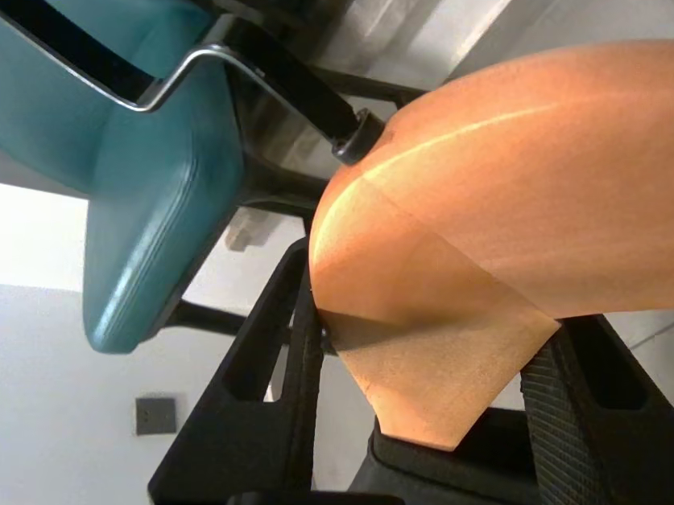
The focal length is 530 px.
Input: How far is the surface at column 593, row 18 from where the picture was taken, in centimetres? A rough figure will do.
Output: About 82 cm from the camera.
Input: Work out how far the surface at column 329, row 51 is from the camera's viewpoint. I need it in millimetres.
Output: Looks like 1133 mm.
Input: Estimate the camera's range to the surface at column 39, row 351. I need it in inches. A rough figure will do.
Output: It's about 47 in away.
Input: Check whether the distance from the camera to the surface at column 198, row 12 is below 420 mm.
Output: no
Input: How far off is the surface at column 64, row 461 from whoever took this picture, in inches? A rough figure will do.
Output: 44 in or so.
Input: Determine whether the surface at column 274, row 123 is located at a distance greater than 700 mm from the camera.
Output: yes
